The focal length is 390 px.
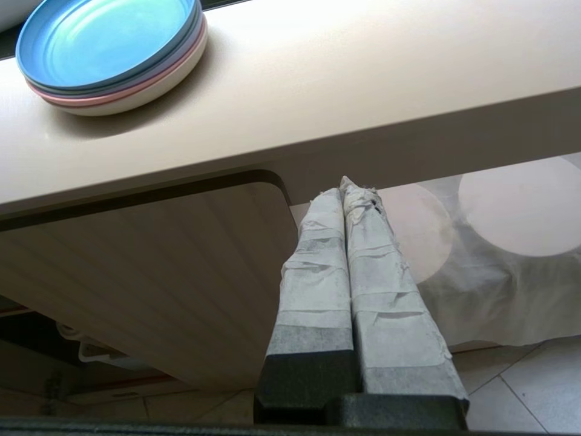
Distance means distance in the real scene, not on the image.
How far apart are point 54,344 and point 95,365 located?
5.01 inches

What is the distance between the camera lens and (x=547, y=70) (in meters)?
0.312

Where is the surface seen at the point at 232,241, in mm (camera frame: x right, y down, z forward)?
(-64, 26, 434)

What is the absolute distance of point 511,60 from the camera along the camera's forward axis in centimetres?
32.8

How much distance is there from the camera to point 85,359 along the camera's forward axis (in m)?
0.960

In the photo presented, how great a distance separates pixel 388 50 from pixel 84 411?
49.55 inches

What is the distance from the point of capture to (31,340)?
3.329 ft

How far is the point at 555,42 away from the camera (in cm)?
32.9

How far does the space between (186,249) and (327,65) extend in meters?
0.250

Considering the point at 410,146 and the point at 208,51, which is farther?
the point at 208,51

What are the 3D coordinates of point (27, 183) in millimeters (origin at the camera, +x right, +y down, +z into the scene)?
(-249, -32, 375)

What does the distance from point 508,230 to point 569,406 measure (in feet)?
1.866

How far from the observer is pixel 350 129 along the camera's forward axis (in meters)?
0.321

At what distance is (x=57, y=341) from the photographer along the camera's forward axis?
108.2cm

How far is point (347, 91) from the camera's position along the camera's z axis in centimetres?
35.0

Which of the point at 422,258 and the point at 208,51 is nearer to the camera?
the point at 208,51

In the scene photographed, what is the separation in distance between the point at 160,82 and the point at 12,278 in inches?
12.18

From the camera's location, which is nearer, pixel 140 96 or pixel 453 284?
pixel 140 96

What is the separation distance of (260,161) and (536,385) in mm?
994

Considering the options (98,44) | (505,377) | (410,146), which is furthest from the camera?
(505,377)

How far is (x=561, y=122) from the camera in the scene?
0.333 meters

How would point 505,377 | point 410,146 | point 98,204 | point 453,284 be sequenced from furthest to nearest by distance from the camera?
point 505,377 → point 453,284 → point 98,204 → point 410,146

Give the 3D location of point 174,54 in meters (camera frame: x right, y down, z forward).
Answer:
(-0.113, -0.160, 0.382)
